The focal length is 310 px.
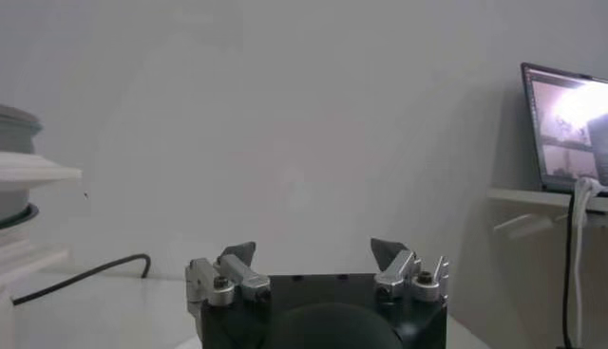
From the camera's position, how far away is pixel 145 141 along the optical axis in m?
0.502

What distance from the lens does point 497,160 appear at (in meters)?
0.612

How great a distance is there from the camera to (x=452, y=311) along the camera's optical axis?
23.74 inches

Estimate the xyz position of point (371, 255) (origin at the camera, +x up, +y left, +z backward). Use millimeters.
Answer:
(-138, -120, -572)

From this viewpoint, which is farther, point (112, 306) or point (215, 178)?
point (215, 178)

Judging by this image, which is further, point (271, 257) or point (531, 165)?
point (531, 165)

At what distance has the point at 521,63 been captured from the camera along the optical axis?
24.18 inches

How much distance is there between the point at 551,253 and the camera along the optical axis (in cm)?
50.3

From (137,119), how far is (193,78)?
11.1 centimetres

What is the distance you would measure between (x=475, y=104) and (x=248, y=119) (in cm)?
43.2

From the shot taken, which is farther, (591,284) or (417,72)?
(417,72)

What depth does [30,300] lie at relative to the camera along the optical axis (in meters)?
0.405

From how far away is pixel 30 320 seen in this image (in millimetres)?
362

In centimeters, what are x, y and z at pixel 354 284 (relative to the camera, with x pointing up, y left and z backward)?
(-5.4, -2.5, -16.2)

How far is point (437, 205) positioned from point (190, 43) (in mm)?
521

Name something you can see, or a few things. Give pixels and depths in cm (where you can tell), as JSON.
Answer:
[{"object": "open laptop", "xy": [564, 128], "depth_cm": 57.2}, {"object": "white cable", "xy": [579, 248]}]

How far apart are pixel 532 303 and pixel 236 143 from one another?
63.2 centimetres

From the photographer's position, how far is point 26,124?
214 millimetres
